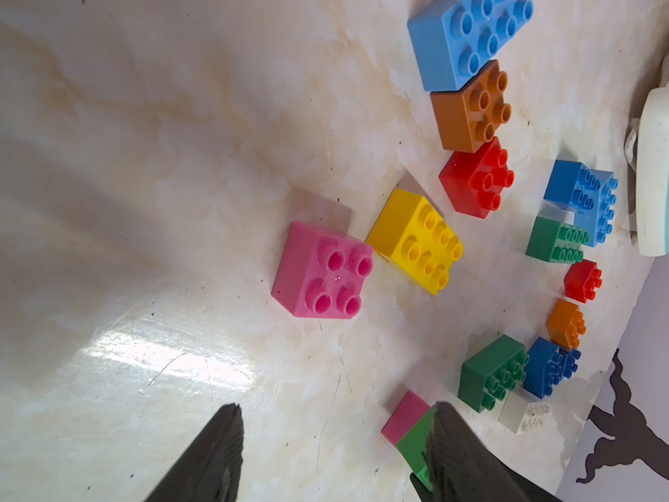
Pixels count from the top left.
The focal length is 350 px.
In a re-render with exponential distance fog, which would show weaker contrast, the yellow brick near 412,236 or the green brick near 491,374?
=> the green brick
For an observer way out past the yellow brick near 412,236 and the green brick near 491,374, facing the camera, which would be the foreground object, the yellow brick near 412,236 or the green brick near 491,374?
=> the green brick
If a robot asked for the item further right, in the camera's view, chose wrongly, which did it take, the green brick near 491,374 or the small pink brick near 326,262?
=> the small pink brick
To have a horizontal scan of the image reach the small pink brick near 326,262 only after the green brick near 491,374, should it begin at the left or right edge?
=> right
